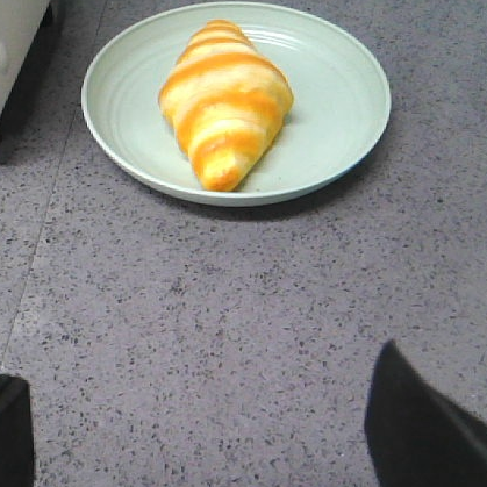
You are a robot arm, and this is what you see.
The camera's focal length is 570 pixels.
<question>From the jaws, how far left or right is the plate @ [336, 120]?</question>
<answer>Centering the tool tip on the plate @ [336, 120] calls for a sideways translation of 10 centimetres to the right.</answer>
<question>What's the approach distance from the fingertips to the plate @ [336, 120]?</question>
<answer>For the fingertips to be even with the plate @ [336, 120], the arm must advance 29 centimetres.</answer>
